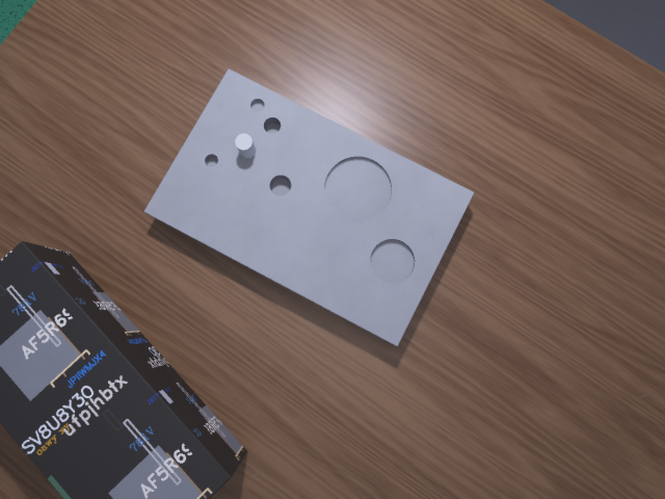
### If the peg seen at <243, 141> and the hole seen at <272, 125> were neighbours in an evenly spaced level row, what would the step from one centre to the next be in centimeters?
about 2.7 centimetres

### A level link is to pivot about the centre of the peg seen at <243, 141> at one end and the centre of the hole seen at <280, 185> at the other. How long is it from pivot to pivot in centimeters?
about 3.8 centimetres

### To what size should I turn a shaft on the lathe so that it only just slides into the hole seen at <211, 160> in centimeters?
about 1.0 centimetres

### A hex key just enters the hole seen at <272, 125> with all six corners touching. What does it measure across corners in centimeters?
about 1.4 centimetres

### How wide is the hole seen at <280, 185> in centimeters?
about 1.7 centimetres

